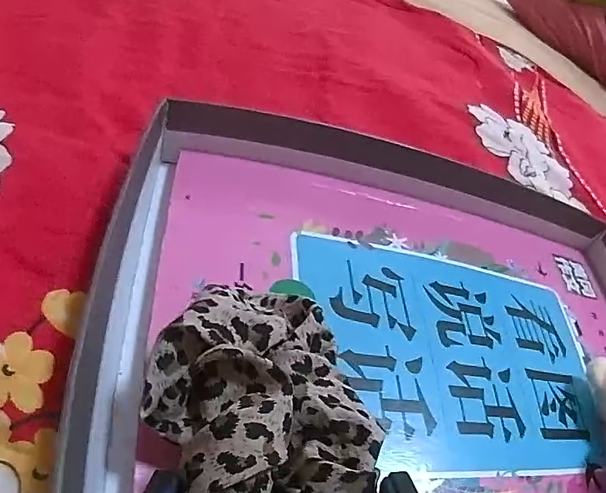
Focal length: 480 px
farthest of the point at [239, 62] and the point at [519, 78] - the point at [519, 78]
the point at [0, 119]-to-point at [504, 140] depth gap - 16.0 centimetres
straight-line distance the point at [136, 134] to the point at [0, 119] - 7.3 centimetres
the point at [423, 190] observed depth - 27.0 centimetres
